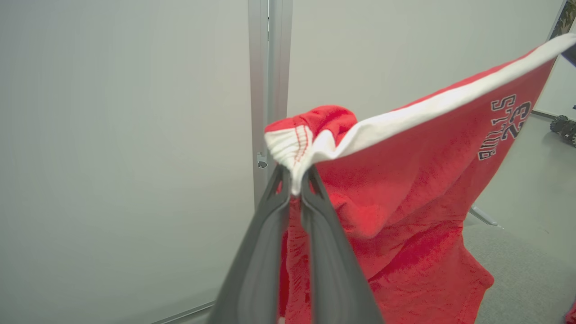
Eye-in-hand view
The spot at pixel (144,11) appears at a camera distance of 23 centimeters.
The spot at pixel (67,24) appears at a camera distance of 20 centimeters.
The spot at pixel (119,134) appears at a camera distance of 26 centimeters.
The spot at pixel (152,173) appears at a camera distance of 31 centimeters.
